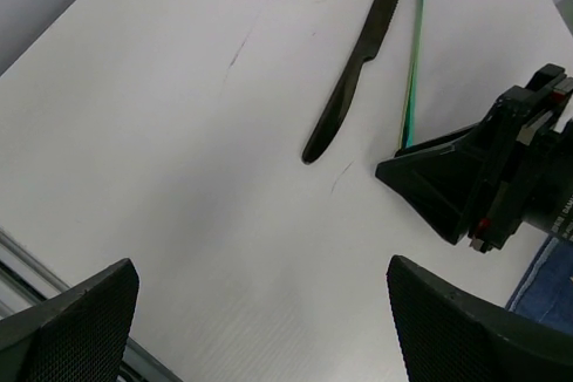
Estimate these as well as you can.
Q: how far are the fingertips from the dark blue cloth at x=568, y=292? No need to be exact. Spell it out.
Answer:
Thirty centimetres
